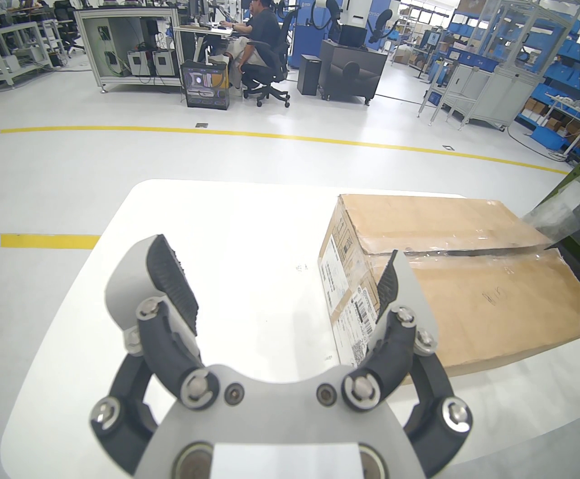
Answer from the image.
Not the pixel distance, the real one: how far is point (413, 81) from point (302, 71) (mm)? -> 3253 mm
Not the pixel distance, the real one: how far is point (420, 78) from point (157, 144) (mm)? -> 6129 mm
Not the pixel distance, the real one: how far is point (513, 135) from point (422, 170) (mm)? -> 3131 mm
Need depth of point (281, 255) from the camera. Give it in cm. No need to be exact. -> 45 cm
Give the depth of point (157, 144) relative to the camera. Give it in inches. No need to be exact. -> 74 in
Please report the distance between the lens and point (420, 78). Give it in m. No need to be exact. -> 4.87 m
